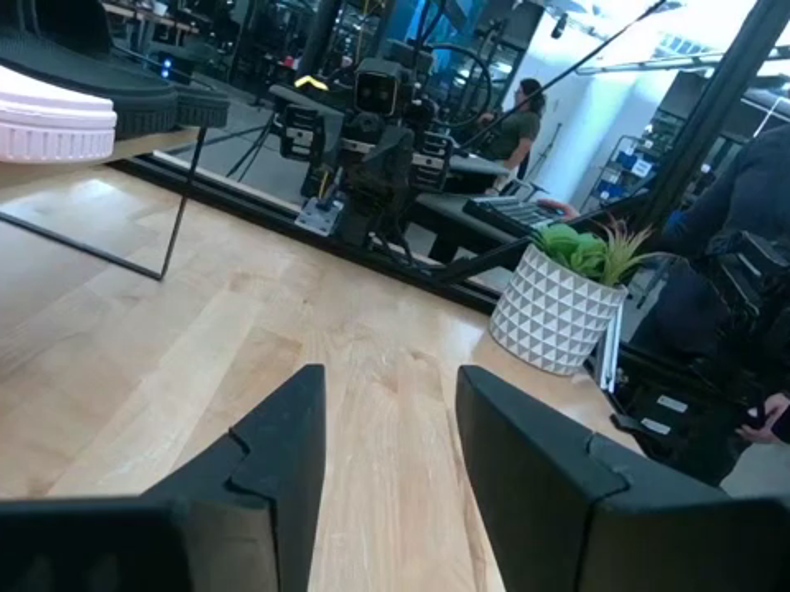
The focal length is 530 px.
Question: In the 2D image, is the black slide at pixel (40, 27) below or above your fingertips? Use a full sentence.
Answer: In the 2D image, the black slide at pixel (40, 27) is above the fingertips.

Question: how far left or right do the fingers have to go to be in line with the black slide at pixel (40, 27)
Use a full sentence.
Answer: The left/right displacement of the black slide at pixel (40, 27) relative to the tool tip is 22.3cm left.

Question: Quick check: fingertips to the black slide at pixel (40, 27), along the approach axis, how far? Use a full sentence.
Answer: Depth-wise, along the approach, the black slide at pixel (40, 27) lies in front of the fingers by 30.4cm.

